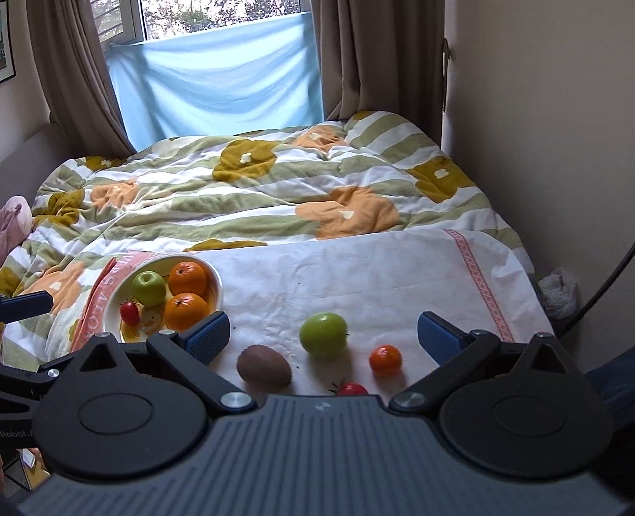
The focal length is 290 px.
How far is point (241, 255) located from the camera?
0.478 metres

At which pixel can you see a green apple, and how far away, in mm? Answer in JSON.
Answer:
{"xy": [148, 287], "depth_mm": 365}

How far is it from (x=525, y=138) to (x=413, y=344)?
88.5 cm

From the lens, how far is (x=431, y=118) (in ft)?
4.415

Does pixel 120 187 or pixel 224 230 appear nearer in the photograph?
pixel 224 230

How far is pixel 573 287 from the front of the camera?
0.617m

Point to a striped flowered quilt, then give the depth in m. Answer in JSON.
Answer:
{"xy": [258, 190], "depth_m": 0.934}

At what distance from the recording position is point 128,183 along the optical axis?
102.0cm

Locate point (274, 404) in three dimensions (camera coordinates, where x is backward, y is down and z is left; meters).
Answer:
(-0.056, 0.034, 0.010)

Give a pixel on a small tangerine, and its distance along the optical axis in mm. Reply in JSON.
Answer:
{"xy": [385, 359], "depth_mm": 298}

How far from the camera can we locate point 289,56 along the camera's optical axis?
1295 millimetres

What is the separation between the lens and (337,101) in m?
1.279

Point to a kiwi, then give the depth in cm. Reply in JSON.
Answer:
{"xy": [263, 364], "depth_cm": 29.6}

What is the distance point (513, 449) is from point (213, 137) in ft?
4.318

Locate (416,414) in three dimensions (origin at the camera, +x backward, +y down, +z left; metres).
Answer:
(-0.053, 0.036, -0.020)

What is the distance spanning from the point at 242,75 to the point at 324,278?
136.1 centimetres

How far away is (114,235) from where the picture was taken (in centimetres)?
85.0

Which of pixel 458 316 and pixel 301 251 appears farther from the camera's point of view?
pixel 301 251

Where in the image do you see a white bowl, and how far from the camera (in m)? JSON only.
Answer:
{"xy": [216, 278], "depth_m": 0.390}

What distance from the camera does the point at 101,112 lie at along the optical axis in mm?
1128

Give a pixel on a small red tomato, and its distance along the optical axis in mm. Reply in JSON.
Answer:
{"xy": [129, 312], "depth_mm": 358}

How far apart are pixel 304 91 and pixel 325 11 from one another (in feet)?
1.643

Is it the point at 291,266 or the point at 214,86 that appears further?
the point at 214,86
